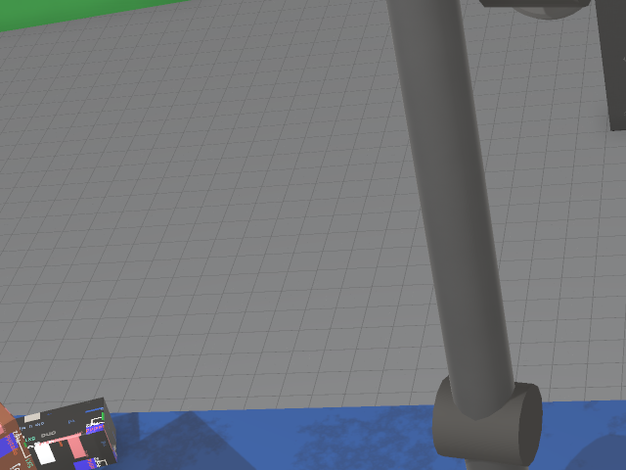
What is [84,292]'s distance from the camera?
300.1 cm

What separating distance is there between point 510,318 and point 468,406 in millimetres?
1565

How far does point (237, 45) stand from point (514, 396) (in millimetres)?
2602

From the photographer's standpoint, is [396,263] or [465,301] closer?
[465,301]

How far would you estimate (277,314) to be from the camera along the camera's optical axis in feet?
9.262

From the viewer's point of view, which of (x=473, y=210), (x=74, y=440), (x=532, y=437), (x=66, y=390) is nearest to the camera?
(x=473, y=210)

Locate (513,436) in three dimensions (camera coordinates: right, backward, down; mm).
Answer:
(140, -1125, 140)

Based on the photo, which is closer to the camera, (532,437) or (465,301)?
(465,301)

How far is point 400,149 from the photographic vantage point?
10.397 feet

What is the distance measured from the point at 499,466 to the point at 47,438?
421 millimetres

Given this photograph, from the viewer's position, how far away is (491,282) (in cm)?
108.3

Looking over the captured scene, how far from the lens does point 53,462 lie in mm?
1383

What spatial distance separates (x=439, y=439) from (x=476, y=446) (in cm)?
2.8

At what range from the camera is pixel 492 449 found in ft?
3.727

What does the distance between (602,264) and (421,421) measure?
4.763ft

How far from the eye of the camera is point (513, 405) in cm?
112.9

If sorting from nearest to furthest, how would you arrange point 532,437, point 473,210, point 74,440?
point 473,210 → point 532,437 → point 74,440

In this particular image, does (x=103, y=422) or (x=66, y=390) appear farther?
(x=66, y=390)

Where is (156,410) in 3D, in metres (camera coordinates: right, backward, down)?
(-0.261, -2.681, 0.292)

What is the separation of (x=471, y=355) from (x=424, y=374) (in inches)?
59.71

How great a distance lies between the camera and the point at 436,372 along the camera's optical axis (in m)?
2.611

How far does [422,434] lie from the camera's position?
1.343 metres

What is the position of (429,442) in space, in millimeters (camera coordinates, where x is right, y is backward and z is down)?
(97, -1333, 171)
